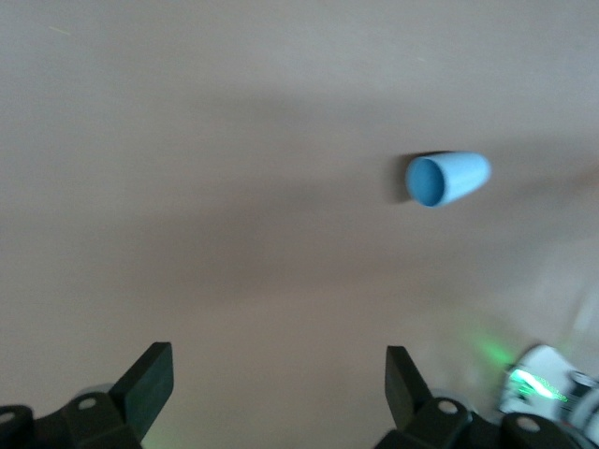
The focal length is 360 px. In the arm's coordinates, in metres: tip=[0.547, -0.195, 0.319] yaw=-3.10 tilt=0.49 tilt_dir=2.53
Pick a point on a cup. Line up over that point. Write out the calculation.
Cup: pixel (446, 178)
Spot straight below the gripper: (189, 191)
Error right in the picture: about 0.339 m
Error up in the picture: about -0.006 m (measured parallel to the ground, though from here the point appears above the landing spot)
Picture right, in the arm's axes = (cos(yaw), sin(yaw)) = (cos(-3.10), sin(-3.10)) = (-0.999, -0.042)
Picture up, in the arm's axes = (-sin(yaw), cos(yaw)) = (0.042, -0.999)
Move = error right * picture right + error up * picture up = 0.339 * (-0.999, -0.042) + (-0.006) * (0.042, -0.999) = (-0.339, -0.008) m
Target = tip + move = (0.547, -0.195) + (-0.339, -0.008) = (0.208, -0.203) m
Length of the move = sqrt((-0.339)^2 + (-0.008)^2) = 0.339 m
Already lined up (within 0.02 m)? 0.339 >= 0.02, so no
